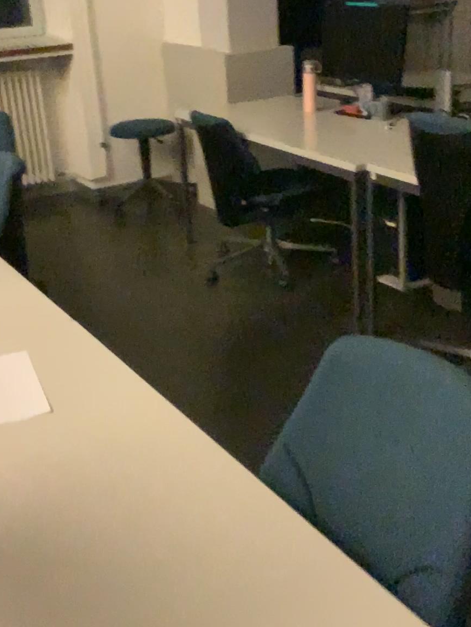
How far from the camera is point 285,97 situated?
467cm

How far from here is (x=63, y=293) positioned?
4.10 metres

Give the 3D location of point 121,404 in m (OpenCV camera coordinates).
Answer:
(-0.21, 0.17, 1.63)

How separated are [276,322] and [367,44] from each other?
1437 mm

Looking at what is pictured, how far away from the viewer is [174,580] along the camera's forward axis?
1174 mm

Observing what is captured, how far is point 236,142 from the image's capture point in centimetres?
418

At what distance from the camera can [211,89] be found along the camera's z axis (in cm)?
488

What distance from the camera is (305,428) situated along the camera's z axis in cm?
139

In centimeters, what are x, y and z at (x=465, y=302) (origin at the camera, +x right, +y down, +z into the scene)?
(78, -4, 296)

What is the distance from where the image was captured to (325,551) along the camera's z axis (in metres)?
1.21

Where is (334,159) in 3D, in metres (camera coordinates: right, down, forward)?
(0.38, -0.60, 3.38)

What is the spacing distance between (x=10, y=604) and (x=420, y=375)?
0.63 m

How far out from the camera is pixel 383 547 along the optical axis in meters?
1.23

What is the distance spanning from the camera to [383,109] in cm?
430

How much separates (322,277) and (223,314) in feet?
2.05

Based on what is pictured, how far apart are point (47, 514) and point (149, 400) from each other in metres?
0.35
